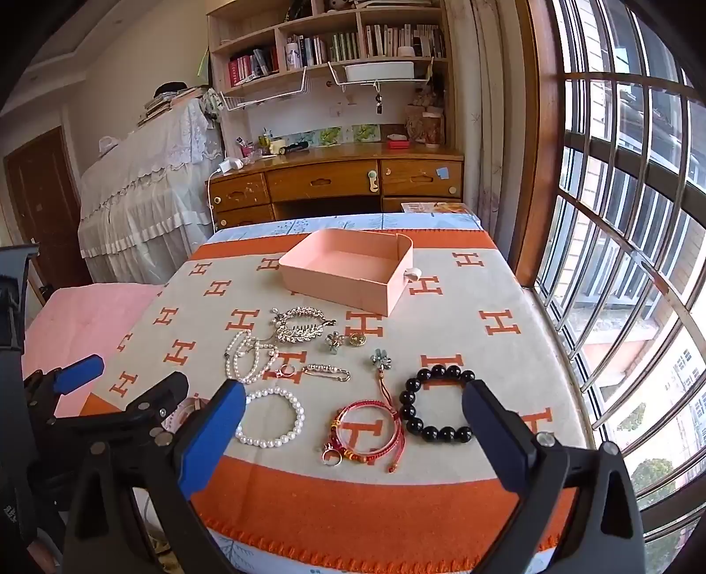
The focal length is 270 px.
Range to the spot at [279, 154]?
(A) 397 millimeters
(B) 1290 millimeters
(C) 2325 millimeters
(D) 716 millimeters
(B) 1290 millimeters
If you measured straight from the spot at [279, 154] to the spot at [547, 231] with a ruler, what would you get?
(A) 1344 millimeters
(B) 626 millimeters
(A) 1344 millimeters
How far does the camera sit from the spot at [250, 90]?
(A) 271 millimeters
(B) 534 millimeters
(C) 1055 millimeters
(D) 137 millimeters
(C) 1055 millimeters
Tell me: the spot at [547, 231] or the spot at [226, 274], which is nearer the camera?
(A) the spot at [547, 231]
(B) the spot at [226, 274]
(B) the spot at [226, 274]
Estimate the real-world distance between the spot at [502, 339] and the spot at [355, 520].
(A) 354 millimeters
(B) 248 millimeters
(B) 248 millimeters
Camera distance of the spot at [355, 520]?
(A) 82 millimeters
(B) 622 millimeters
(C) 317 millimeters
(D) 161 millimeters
(D) 161 millimeters
